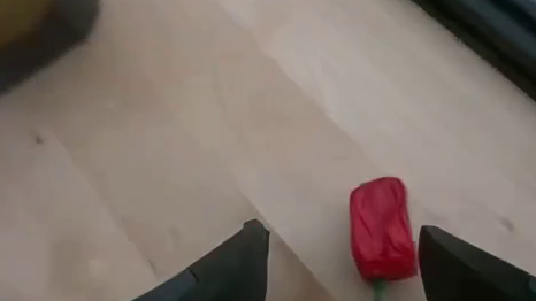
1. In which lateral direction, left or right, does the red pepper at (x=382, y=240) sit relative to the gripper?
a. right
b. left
a
